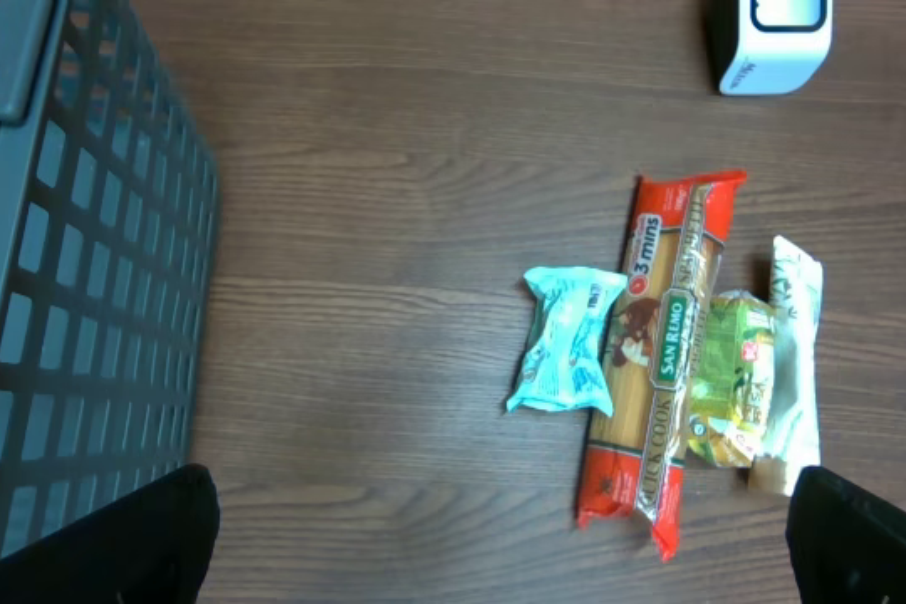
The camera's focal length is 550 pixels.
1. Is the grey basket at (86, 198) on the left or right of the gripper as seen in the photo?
left
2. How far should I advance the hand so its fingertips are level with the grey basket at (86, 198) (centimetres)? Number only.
16.3
